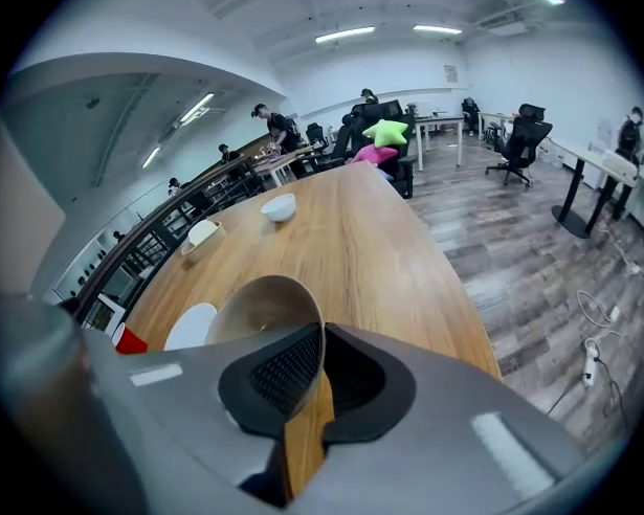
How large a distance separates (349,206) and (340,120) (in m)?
5.534

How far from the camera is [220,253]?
423 mm

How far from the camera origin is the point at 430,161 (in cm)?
223.7

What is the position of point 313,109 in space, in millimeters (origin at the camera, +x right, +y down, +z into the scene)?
(-274, -4552, 3743)

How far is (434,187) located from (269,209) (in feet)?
6.994

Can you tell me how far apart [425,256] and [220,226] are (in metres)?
0.578

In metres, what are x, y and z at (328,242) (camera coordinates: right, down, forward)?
(0.012, -0.028, 0.291)

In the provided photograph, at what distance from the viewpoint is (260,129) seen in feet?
13.527

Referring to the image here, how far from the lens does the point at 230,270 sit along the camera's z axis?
0.335 meters

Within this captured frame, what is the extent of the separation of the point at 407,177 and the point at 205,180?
148.7 centimetres

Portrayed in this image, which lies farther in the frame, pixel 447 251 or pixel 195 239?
pixel 447 251

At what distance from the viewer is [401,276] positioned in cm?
18.9

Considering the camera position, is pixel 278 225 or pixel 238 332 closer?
pixel 238 332

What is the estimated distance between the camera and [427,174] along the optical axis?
1944mm

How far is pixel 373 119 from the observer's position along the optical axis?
1084 millimetres

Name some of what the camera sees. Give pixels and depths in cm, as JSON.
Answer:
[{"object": "bowl", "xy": [266, 308], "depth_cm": 13.5}]

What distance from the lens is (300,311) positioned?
0.412 feet

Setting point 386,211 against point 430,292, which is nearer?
point 430,292
